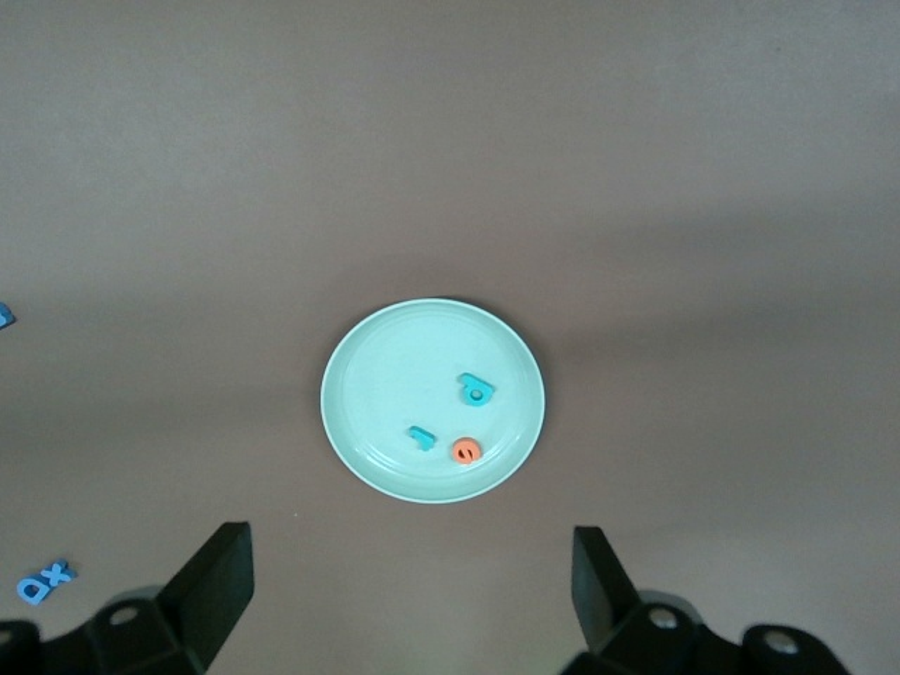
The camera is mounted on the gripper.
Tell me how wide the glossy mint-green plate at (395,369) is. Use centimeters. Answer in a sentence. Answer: Side to side, the width of the glossy mint-green plate at (395,369) is about 19.7cm.
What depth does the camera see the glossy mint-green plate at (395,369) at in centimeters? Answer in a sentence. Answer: The distance from the camera to the glossy mint-green plate at (395,369) is 49.3cm.
